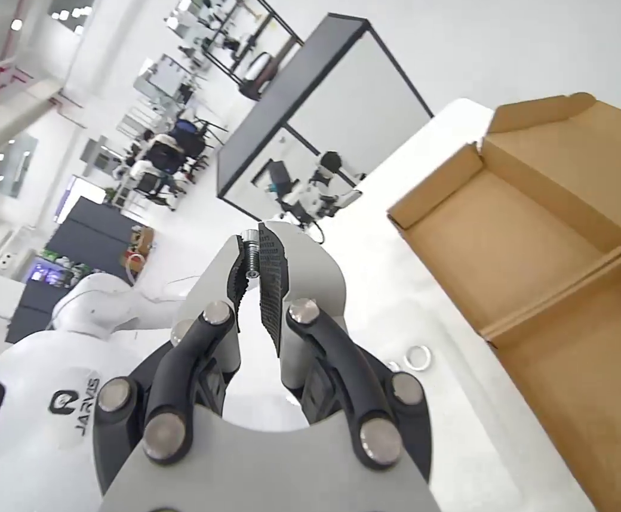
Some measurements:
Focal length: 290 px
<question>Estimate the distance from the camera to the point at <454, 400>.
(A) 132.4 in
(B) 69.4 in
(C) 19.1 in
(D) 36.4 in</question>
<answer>(C)</answer>
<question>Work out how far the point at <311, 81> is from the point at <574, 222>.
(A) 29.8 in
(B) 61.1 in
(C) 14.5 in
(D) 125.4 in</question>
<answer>(A)</answer>
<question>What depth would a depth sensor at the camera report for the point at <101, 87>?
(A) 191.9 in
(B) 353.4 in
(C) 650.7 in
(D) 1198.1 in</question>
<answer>(A)</answer>
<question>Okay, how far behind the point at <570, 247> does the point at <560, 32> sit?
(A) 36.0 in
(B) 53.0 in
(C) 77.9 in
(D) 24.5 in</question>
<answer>(A)</answer>
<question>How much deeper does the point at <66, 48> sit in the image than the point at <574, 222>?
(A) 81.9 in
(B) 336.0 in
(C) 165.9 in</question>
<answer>(C)</answer>
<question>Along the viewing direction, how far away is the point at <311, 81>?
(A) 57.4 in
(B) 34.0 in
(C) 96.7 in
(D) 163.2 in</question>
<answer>(B)</answer>
